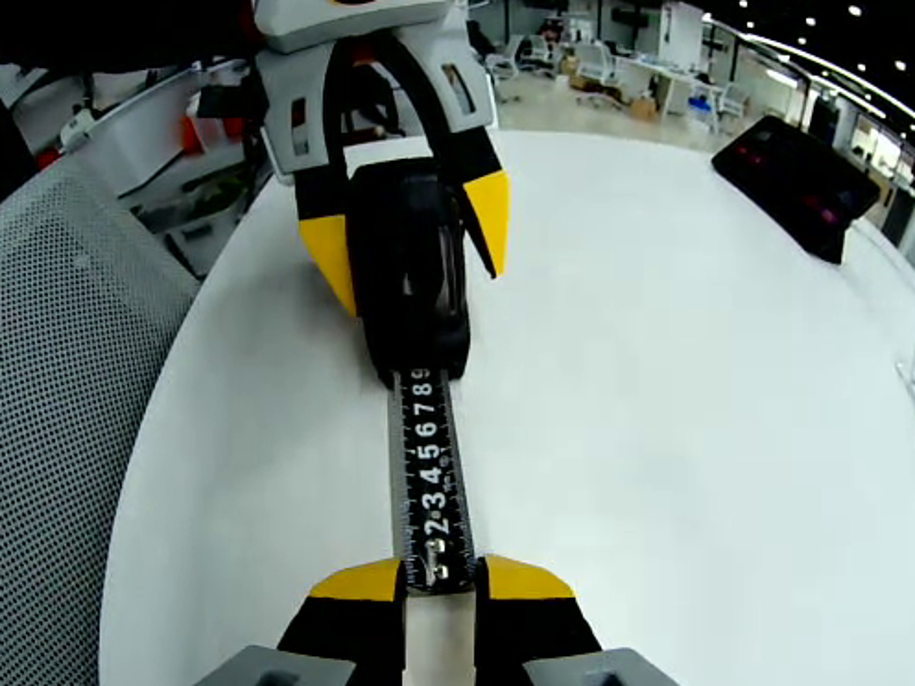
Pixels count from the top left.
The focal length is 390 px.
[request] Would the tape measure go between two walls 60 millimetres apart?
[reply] Yes
